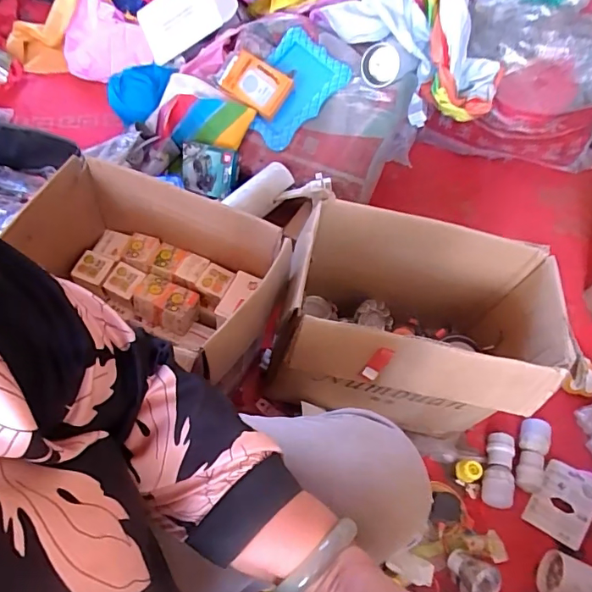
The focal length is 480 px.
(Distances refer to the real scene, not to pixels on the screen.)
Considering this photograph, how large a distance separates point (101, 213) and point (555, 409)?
0.910 m

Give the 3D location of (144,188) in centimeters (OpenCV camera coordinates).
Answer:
(-22.8, -15.8, 70.5)

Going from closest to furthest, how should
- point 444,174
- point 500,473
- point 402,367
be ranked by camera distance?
point 402,367
point 500,473
point 444,174

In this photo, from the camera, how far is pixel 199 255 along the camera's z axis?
2.629 feet

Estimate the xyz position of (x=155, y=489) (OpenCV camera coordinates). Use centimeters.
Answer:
(-9.8, 13.2, 31.6)

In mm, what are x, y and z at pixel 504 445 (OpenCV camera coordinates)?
(362, 267, 880)

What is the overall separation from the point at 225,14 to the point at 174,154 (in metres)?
0.359

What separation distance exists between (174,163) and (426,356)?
0.740 meters

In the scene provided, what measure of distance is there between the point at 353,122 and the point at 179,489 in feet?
2.913

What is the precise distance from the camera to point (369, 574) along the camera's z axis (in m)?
0.287

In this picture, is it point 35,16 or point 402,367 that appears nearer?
point 402,367

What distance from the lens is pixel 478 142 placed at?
1253 mm

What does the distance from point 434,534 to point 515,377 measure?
323 millimetres

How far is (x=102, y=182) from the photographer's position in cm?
72.5

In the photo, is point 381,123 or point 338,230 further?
point 381,123

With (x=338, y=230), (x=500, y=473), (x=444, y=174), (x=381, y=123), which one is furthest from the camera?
(x=444, y=174)

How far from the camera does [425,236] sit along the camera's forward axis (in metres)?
0.761

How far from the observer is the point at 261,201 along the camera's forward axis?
3.290ft

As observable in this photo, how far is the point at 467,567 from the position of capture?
0.734 metres

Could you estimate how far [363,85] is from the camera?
40.40 inches

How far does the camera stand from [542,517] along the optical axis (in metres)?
0.845

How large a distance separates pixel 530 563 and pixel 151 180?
2.778 ft

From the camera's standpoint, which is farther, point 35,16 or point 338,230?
point 35,16
